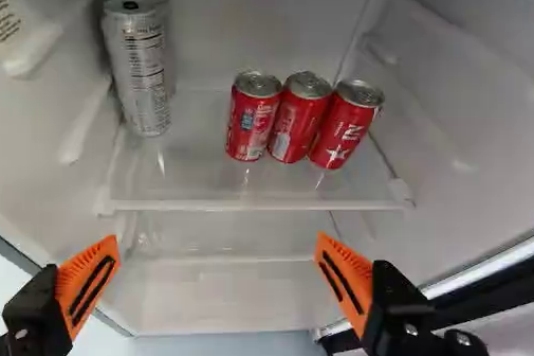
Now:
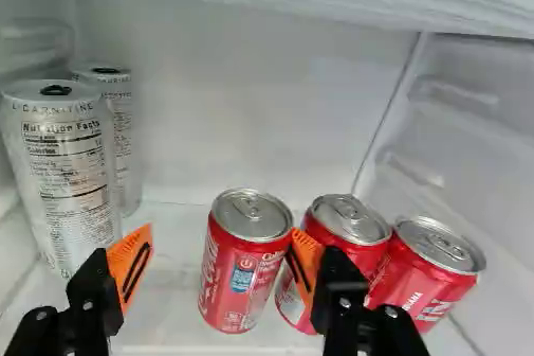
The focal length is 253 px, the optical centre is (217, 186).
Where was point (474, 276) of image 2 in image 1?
[373, 108]
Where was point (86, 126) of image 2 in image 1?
[153, 29]
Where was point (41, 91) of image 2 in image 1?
[124, 6]
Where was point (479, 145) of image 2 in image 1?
[418, 29]
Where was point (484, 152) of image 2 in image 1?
[420, 34]
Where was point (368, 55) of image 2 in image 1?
out of view
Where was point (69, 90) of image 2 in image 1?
[136, 4]
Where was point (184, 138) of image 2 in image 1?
[205, 34]
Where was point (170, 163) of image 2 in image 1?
[195, 57]
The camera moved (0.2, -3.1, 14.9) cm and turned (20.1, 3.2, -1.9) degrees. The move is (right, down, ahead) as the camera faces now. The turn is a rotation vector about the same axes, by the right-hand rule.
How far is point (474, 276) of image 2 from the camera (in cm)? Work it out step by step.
In image 1: (373, 108)
Lens distortion: too large to triangulate
Estimated depth ≈ 14.8 cm
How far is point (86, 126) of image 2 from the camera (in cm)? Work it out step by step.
In image 1: (153, 29)
Lens distortion: small
With the camera's turn undone = (153, 29) rotated by (-20.1, -3.2, 1.9) degrees = (151, 130)
Disparity in x = 151 - 86 = 65 px
Pixels from centre = 151 - 217 = -66 px
Depth = (focal length × move right - pixels from centre × move ahead) / disparity = (253 × 0.2 - (-66) × 14.9) / 65 = (50.6 - (-983.4)) / 65 = 1034 / 65 = 15.9 cm
